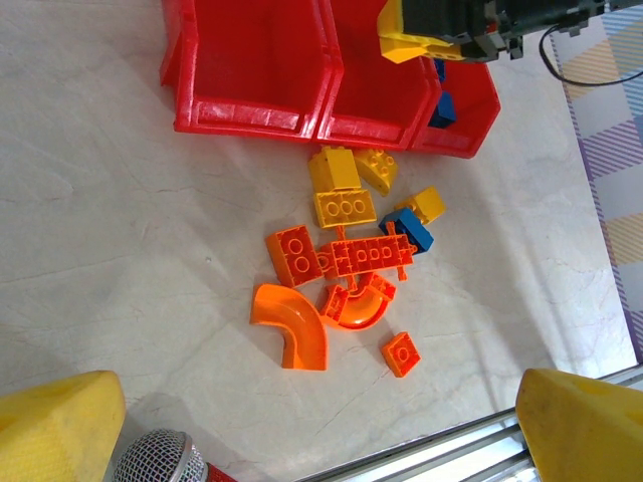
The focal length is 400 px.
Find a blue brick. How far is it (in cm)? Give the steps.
Position in the image: (407, 223)
Endpoints: (388, 214), (431, 243)
Size in the image = √((431 − 388)² + (243 − 214)²) = 52 px
Real size ≈ 5.4 cm
Depth = focal length × real size / size in the image = 400 × 5.4 / 52 = 41.5 cm
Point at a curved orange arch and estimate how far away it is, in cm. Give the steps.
Position in the image: (279, 306)
Endpoints: (261, 285), (322, 369)
Size in the image = √((322 − 261)² + (369 − 285)²) = 104 px
Real size ≈ 8.6 cm
Depth = focal length × real size / size in the image = 400 × 8.6 / 104 = 33.1 cm
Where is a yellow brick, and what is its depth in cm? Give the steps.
Position in the image: (334, 171)
Endpoints: (309, 171), (355, 166)
Size in the image = √((355 − 309)² + (171 − 166)²) = 46 px
Real size ≈ 4.4 cm
Depth = focal length × real size / size in the image = 400 × 4.4 / 46 = 38.3 cm
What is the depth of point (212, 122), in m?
0.301
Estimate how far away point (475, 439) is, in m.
0.420
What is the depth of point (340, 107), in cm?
42.1
